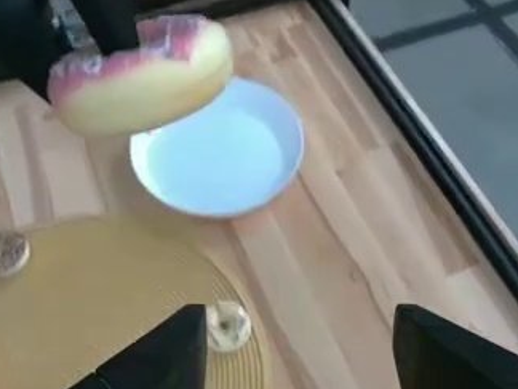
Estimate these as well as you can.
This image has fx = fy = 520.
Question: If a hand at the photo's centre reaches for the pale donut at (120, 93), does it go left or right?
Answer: left

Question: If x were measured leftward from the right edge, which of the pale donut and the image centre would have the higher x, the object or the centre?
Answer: the object

